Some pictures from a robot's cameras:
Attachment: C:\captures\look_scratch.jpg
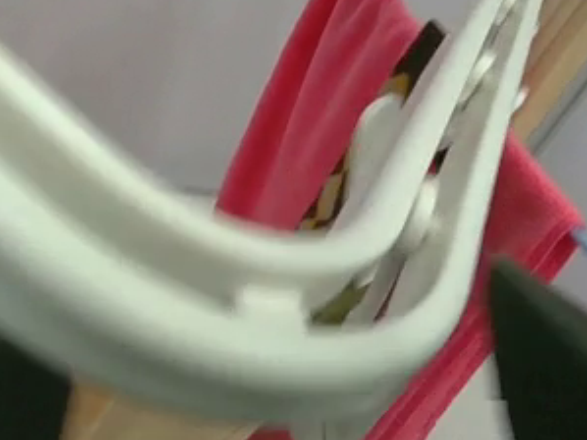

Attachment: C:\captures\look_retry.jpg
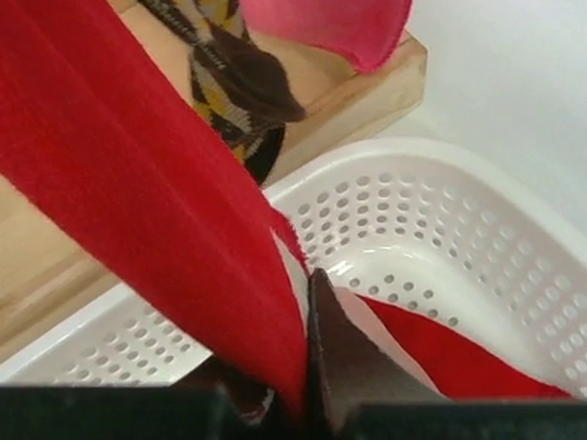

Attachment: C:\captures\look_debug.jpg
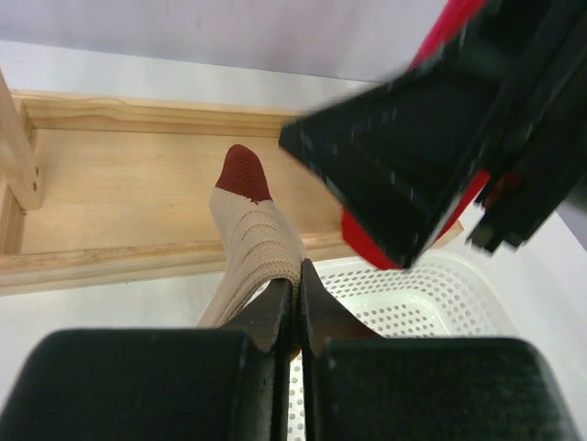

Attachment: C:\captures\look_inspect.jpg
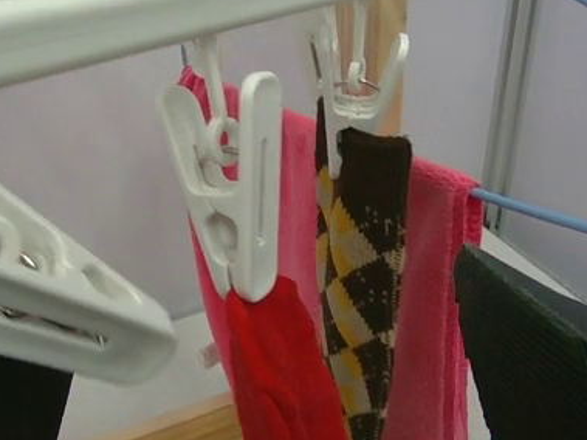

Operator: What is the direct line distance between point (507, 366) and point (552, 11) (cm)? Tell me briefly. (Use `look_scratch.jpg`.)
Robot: Close to 24.6 cm.
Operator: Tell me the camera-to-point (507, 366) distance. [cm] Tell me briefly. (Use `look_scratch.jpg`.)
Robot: Estimated at 13.0 cm.
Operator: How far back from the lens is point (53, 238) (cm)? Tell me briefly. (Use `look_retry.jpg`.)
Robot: The depth is 39.3 cm.
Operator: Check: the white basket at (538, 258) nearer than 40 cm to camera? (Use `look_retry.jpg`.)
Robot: Yes
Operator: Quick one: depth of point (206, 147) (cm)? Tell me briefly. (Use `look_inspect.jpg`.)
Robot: Looks like 14.1 cm.
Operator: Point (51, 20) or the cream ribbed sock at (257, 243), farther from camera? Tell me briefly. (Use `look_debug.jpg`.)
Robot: I'd go with point (51, 20).
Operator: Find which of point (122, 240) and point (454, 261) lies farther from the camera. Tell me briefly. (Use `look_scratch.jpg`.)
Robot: Probably point (454, 261).
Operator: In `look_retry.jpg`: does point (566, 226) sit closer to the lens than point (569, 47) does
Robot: Yes
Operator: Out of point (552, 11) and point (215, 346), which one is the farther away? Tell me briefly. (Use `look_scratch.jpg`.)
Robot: Point (552, 11) sits farther back.
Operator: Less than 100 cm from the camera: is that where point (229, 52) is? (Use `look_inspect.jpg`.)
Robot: Yes
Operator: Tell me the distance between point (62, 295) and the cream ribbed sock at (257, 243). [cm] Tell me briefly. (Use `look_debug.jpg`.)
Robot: Estimated: 30.5 cm.
